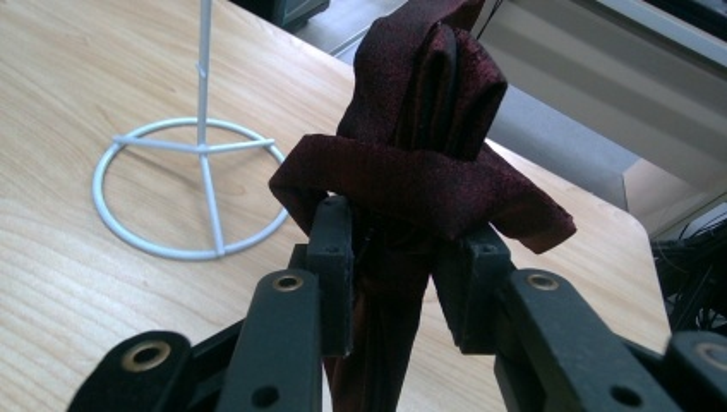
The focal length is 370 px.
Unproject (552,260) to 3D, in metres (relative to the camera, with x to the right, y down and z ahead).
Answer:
(0.174, 0.050, 0.339)

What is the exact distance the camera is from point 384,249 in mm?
94

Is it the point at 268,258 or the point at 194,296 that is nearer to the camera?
the point at 194,296

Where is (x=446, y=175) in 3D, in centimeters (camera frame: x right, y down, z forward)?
(1.8, -0.6, 8.0)

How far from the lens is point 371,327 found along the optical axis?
0.316 feet

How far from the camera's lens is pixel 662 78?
46.84 inches

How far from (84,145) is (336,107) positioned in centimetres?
22.3

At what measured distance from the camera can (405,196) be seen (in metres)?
0.083

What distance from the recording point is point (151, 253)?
0.754 ft

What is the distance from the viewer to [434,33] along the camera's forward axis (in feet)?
0.284

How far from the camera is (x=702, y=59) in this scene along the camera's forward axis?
1121 mm

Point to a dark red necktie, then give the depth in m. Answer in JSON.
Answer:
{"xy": [419, 162], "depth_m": 0.081}

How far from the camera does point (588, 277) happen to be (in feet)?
1.110

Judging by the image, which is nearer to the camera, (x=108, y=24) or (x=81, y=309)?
(x=81, y=309)

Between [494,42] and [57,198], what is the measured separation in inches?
54.17

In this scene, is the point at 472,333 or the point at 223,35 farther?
the point at 223,35

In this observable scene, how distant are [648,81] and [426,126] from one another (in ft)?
4.926

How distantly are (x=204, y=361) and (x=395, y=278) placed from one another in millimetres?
48
